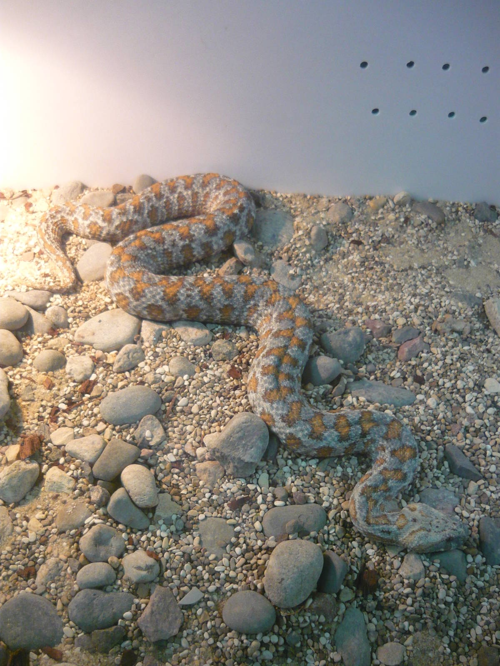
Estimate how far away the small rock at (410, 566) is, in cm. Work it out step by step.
Edges: (413, 553), (413, 579)
True span ≈ 1.8 cm
Span in the image = 579 - 553 = 26 px
Focal length ≈ 630 px
Depth = focal length × true span / span in the image = 630 × 1.8 / 26 = 43.6 cm
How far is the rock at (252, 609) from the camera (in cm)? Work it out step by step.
Edges: (222, 612), (275, 612)
True span ≈ 3.6 cm
Span in the image = 275 - 222 = 53 px
Depth = focal length × true span / span in the image = 630 × 3.6 / 53 = 42.8 cm
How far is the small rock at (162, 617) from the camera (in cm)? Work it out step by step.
Edges: (173, 594), (149, 640)
True span ≈ 3.3 cm
Span in the image = √((173 - 149)² + (640 - 594)²) = 52 px
Depth = focal length × true span / span in the image = 630 × 3.3 / 52 = 40.0 cm
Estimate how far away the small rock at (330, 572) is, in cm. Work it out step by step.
Edges: (333, 551), (325, 593)
True span ≈ 2.9 cm
Span in the image = √((333 - 325)² + (593 - 551)²) = 43 px
Depth = focal length × true span / span in the image = 630 × 2.9 / 43 = 42.5 cm
